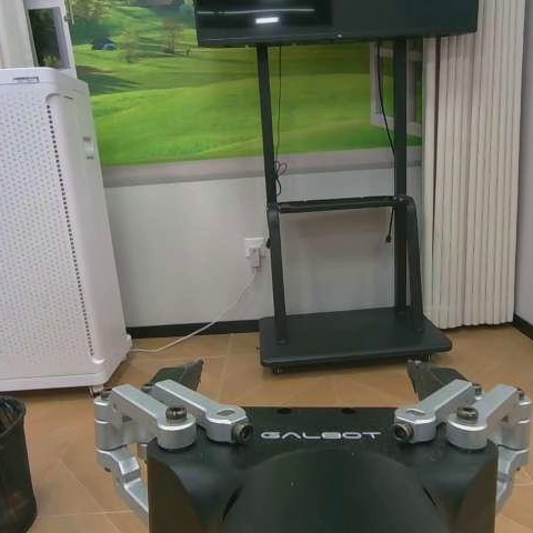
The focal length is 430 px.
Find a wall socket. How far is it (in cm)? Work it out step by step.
Pixel: (253, 244)
Opposite edges: (254, 238), (254, 267)
Span in pixels = 267 - 238 = 29 px
True span: about 12.5 cm
Depth = focal length * true span / span in pixels = 430 * 12.5 / 29 = 185.3 cm
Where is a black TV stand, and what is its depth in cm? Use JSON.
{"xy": [396, 332], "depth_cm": 166.3}
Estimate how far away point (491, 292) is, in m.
1.79
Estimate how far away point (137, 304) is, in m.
1.94
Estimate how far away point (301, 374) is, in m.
1.57
